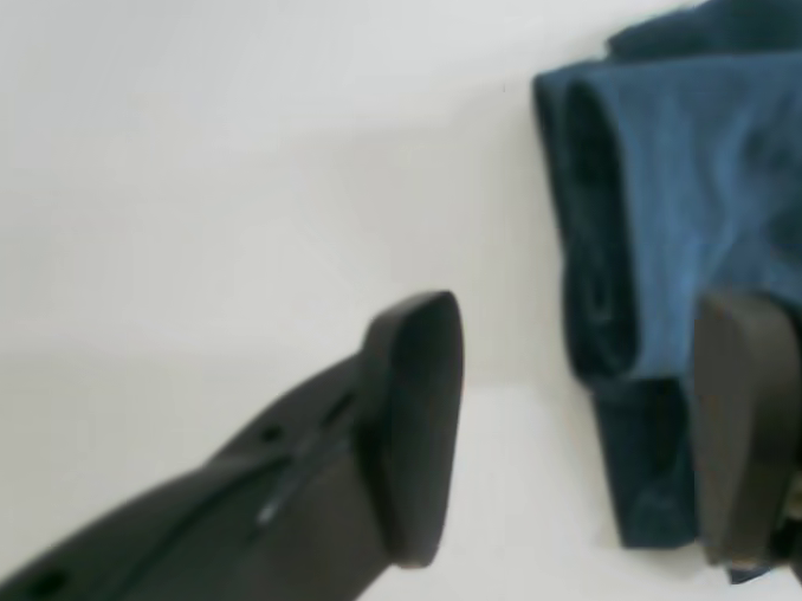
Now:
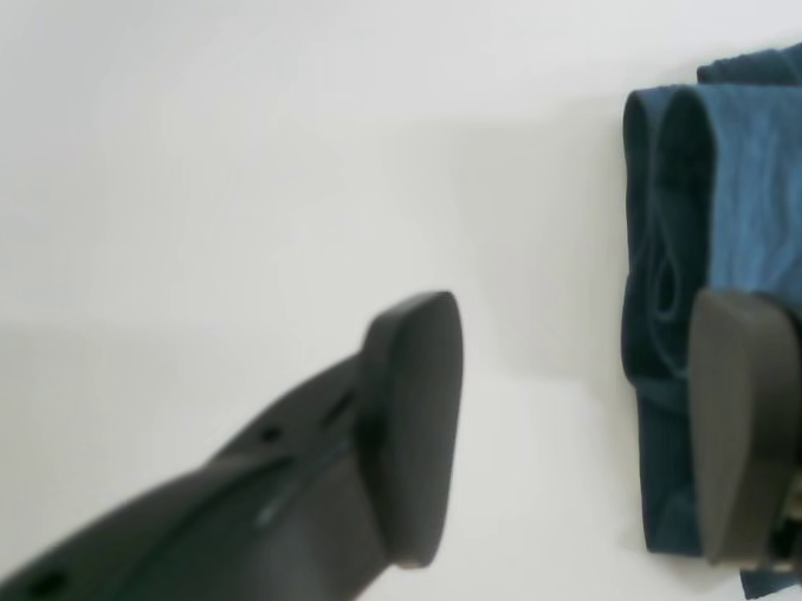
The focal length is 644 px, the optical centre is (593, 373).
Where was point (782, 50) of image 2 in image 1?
[694, 8]
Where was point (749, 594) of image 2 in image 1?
[732, 580]
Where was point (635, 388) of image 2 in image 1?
[588, 389]
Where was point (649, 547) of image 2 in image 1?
[625, 544]
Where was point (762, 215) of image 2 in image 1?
[688, 201]
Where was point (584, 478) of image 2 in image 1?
[548, 488]
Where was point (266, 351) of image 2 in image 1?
[200, 403]
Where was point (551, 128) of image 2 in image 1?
[462, 128]
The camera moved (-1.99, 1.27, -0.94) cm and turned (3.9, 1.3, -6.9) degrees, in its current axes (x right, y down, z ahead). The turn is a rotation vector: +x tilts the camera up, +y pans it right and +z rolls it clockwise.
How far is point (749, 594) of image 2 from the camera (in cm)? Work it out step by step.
Same point in image 1: (732, 580)
Lens distortion: small
With the camera's turn undone = (732, 580) rotated by (-3.9, -1.3, 6.9) degrees = (691, 643)
Parallax in x = 691 - 749 = -58 px
Pixels from centre = 691 - 593 = 98 px
Depth = (focal length * move right - pixels from centre * move ahead) / parallax = (644 * (-1.99) - 98 * (-0.94)) / (-58) = (-1281.56 - (-92.12)) / (-58) = -1189.44 / (-58) = 20.5 cm
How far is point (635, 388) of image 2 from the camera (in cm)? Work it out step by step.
Same point in image 1: (588, 389)
Lens distortion: small
With the camera's turn undone = (588, 389) rotated by (-3.9, -1.3, 6.9) degrees = (569, 431)
Parallax in x = 569 - 635 = -66 px
Pixels from centre = 569 - 593 = -24 px
Depth = (focal length * move right - pixels from centre * move ahead) / parallax = (644 * (-1.99) - (-24) * (-0.94)) / (-66) = (-1281.56 - 22.56) / (-66) = -1304.12 / (-66) = 19.8 cm
